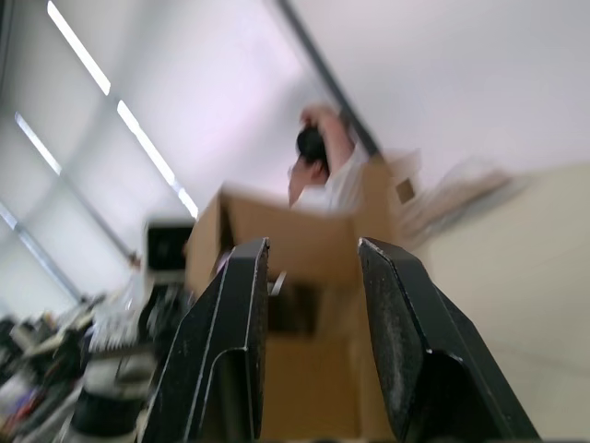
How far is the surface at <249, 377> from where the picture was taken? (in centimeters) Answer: approx. 6.3 centimeters
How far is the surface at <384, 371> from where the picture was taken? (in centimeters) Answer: approx. 7.6 centimeters
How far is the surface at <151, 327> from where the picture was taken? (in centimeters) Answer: approx. 24.4 centimeters
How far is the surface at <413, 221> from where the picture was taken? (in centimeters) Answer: approx. 65.7 centimeters
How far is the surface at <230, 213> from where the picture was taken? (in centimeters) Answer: approx. 14.9 centimeters
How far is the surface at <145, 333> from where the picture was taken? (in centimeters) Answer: approx. 24.5 centimeters
